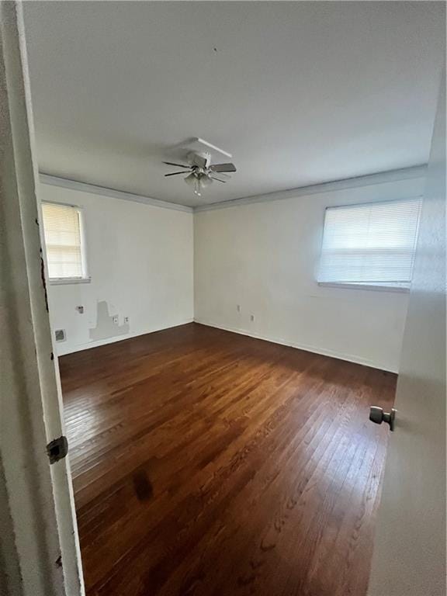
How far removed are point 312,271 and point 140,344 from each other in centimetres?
291

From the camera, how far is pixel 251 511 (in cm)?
139

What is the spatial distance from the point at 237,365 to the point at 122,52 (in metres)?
3.01

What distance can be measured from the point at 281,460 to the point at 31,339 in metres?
1.85

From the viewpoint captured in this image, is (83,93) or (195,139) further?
(195,139)

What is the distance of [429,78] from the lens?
1.41 metres

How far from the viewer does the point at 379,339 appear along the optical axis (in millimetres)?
3203

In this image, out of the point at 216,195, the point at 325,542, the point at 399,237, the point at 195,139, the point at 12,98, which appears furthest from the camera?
the point at 216,195

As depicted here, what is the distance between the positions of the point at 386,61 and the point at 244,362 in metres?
3.01

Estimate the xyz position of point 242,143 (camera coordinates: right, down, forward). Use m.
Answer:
(0.17, -1.39, 2.25)

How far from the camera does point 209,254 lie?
16.3 ft

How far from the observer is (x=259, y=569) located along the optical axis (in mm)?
1137

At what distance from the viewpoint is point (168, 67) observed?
136 cm

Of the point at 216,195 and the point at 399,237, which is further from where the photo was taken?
the point at 216,195

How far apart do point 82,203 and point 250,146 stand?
2.56 metres

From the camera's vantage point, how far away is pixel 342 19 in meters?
1.08

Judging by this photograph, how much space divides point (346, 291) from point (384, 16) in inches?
109

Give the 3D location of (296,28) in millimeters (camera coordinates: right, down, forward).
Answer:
(331, -1215, 1123)

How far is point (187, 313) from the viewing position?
209 inches

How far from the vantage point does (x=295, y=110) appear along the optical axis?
5.69ft

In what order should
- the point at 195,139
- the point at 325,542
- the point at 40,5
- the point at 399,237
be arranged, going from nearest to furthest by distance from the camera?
1. the point at 40,5
2. the point at 325,542
3. the point at 195,139
4. the point at 399,237

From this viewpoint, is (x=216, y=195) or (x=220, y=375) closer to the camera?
(x=220, y=375)

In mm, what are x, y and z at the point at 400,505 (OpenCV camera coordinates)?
(431, 507, 609)
